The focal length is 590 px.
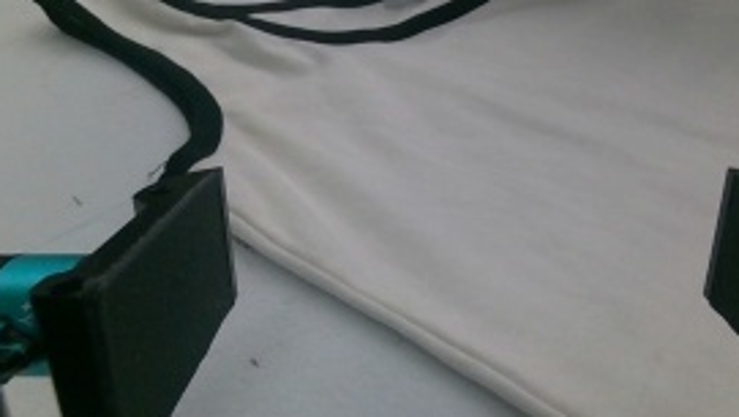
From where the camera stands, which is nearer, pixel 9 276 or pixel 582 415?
pixel 9 276

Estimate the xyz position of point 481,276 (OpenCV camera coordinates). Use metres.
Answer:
(0.032, 0.019, 0.168)

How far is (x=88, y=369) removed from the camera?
67 millimetres

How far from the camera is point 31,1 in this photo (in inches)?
12.38

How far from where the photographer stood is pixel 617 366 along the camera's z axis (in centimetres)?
14.4

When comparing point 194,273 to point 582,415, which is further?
point 582,415

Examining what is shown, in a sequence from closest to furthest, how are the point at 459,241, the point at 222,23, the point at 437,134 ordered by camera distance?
1. the point at 459,241
2. the point at 437,134
3. the point at 222,23

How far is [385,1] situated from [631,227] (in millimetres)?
191

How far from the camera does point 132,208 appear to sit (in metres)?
0.191

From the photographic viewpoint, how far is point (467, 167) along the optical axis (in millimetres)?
206

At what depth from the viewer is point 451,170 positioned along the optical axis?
0.205 metres

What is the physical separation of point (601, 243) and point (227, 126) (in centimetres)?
14.0

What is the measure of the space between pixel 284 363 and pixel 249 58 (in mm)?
163

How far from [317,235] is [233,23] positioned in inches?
6.13

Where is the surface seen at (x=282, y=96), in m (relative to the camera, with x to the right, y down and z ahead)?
(-0.035, -0.045, 0.242)

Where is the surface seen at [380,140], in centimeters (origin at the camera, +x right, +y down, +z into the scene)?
(0.4, -2.5, 21.8)

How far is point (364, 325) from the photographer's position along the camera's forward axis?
6.13 inches

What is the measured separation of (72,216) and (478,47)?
185mm

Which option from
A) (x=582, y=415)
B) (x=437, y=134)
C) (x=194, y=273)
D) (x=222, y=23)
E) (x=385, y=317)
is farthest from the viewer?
(x=222, y=23)

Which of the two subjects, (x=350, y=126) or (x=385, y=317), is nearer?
(x=385, y=317)

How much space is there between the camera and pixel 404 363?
0.147m

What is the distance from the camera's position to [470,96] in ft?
0.793

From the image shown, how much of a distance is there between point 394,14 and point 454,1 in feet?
0.111
